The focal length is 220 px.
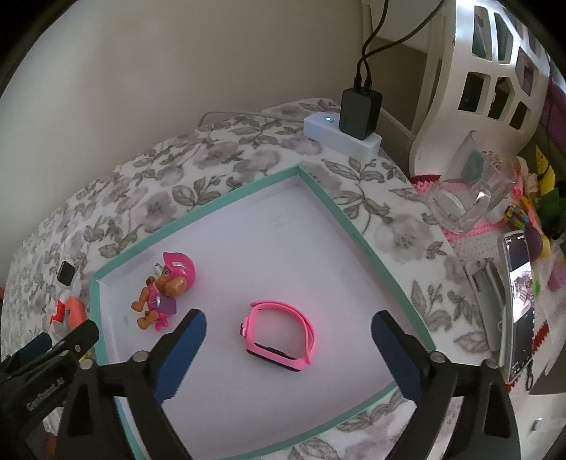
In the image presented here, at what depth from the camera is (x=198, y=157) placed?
31.0 centimetres

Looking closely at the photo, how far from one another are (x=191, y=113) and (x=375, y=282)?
45.7 centimetres

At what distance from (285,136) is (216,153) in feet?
0.371

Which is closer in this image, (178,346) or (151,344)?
(178,346)

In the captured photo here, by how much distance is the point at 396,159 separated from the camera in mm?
359

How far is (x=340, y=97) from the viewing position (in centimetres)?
41.3

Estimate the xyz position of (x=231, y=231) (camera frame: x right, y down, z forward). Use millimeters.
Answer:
(-59, -19, 230)

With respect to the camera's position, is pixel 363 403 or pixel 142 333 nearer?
pixel 363 403

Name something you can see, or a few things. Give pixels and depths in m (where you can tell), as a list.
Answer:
- phone (518, 304)
- charger (360, 113): 0.221 m
- teal tray (351, 229): 0.195 m
- white power strip (318, 133): 0.289 m

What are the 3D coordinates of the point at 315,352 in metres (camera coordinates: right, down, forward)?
(0.024, 0.085, 0.166)

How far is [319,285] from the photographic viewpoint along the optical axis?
0.194 m

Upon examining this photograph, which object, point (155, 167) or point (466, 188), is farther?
point (155, 167)

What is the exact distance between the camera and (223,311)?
18.8 centimetres

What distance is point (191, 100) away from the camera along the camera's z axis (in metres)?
0.337

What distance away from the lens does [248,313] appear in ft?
0.612

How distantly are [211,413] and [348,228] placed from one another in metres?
0.212

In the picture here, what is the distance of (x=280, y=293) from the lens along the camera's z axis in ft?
0.633

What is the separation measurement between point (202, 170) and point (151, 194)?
8.9cm
